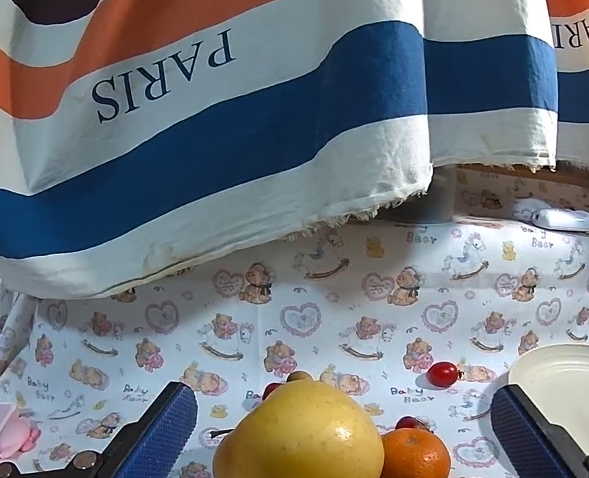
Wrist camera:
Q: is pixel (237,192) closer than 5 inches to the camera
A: No
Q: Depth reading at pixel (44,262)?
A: About 9.0 inches from the camera.
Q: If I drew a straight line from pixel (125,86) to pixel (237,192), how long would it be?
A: approx 5.4 inches
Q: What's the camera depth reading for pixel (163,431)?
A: 3.3 inches.
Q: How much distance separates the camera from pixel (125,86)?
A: Around 9.6 inches.
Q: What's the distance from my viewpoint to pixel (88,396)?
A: Estimated at 11.6 inches.
